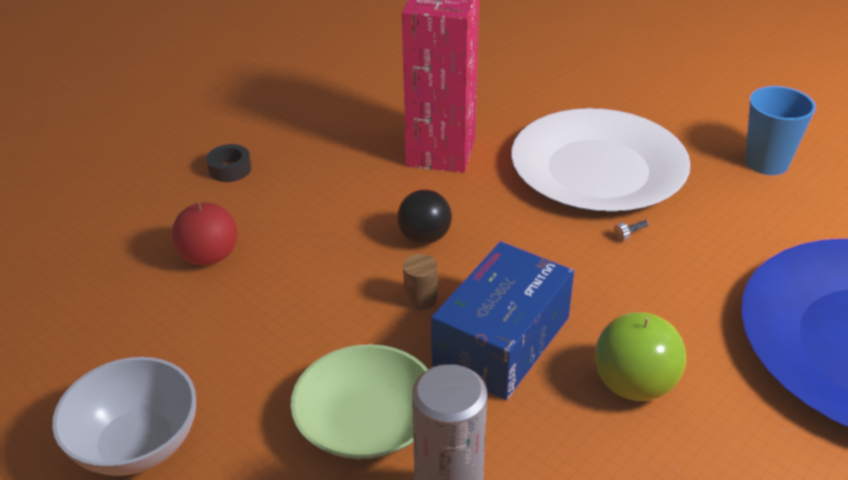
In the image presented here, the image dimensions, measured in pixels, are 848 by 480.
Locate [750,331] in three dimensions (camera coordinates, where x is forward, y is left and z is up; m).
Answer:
(0.879, -0.296, -0.083)

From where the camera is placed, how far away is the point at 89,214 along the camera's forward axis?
1056mm

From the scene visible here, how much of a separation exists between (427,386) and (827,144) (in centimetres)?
69.3

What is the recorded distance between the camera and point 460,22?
985 mm

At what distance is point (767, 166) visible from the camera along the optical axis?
1.088 m

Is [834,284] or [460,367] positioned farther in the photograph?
[834,284]

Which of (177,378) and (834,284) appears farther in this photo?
(834,284)

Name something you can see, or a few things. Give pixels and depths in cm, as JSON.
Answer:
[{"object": "bolt", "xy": [626, 230], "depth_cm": 99.8}, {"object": "box", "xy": [440, 82], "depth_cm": 103.5}]

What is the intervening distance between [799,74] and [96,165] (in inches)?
35.13

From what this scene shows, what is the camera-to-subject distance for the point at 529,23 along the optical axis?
138.2cm

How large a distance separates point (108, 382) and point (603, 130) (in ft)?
2.081

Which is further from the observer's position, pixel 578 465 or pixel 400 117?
pixel 400 117

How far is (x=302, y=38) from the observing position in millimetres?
1356

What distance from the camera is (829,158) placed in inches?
44.08

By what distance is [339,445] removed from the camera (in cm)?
80.4

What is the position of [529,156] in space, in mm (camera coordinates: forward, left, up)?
(1107, -121, 96)

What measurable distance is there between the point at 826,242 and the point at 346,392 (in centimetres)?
50.5

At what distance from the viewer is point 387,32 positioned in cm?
136.6
